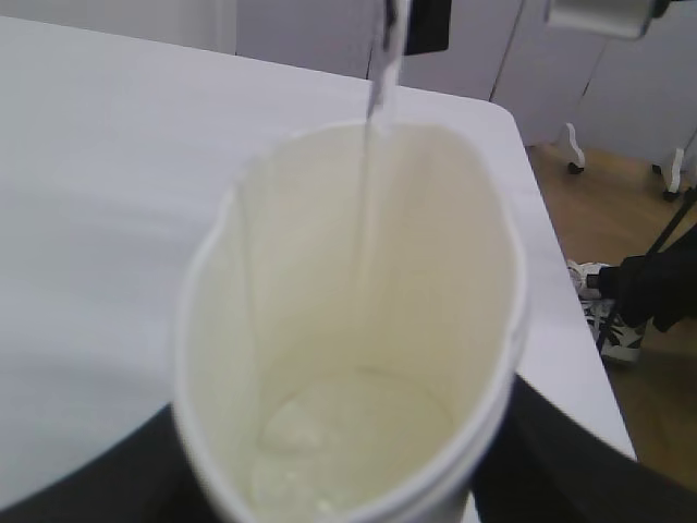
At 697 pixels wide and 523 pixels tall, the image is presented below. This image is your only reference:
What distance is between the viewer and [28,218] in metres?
0.28

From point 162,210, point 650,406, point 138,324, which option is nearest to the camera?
point 138,324

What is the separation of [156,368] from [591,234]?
6.146ft

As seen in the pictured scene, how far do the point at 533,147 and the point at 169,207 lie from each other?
219.8 centimetres

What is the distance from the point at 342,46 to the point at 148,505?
1.67m

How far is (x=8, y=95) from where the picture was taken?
1.242 ft

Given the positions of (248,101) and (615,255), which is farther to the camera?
(615,255)

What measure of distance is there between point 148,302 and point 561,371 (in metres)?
0.20

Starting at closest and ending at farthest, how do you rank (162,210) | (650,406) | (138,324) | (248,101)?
(138,324) < (162,210) < (248,101) < (650,406)

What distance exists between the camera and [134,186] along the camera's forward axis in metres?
0.32

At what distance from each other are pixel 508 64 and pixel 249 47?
0.89m

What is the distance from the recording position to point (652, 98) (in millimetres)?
2128

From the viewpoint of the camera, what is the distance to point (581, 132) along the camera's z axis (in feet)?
7.26

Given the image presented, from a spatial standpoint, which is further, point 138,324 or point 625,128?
point 625,128

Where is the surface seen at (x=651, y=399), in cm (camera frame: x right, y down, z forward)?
(67.8, 34.8, 121.0)

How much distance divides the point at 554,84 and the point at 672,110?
553 millimetres

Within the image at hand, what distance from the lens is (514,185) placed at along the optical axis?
0.40 metres

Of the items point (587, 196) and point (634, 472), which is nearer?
point (634, 472)

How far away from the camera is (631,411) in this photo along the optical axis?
117.7 centimetres

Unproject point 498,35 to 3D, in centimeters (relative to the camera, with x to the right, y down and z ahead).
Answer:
(48.9, -68.1, 176.3)

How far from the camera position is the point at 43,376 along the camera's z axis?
0.21 meters

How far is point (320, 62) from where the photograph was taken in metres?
1.64

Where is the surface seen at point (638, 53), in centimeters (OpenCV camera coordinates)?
(107.8, -70.5, 200.9)
